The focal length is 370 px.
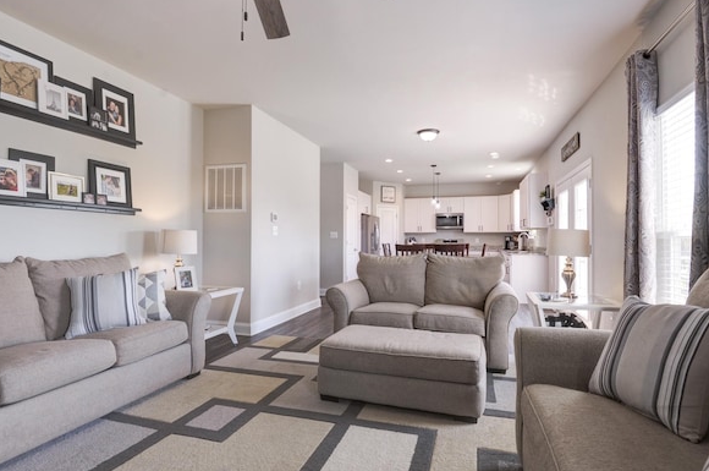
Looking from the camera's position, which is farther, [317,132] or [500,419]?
[317,132]

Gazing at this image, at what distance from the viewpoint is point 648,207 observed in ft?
7.89

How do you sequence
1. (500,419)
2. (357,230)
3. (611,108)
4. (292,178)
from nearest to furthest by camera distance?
(500,419) < (611,108) < (292,178) < (357,230)

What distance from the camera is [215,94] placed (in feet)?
13.1

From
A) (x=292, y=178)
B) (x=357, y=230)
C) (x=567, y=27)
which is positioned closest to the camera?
(x=567, y=27)

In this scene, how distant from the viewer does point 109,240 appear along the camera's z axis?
11.1ft

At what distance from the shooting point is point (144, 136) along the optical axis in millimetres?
3753

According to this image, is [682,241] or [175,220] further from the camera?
[175,220]

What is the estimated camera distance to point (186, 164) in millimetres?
4270

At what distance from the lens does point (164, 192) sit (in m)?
3.96

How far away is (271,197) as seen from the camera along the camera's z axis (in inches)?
183

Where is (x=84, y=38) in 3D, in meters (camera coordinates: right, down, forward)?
(-2.09, -1.52, 2.97)

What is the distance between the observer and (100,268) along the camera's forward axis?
2835 millimetres

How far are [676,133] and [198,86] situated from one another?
158 inches

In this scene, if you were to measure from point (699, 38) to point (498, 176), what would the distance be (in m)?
6.89

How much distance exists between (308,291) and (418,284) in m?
2.49

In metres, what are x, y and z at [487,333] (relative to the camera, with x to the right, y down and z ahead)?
(1.06, 0.78, 2.89)

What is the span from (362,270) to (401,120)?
2.07 m

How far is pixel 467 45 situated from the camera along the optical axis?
114 inches

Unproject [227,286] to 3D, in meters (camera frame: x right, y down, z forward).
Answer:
(-1.45, 0.59, 4.28)

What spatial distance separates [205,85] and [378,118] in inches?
77.7

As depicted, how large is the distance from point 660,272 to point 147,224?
4391mm

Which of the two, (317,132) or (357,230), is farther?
(357,230)
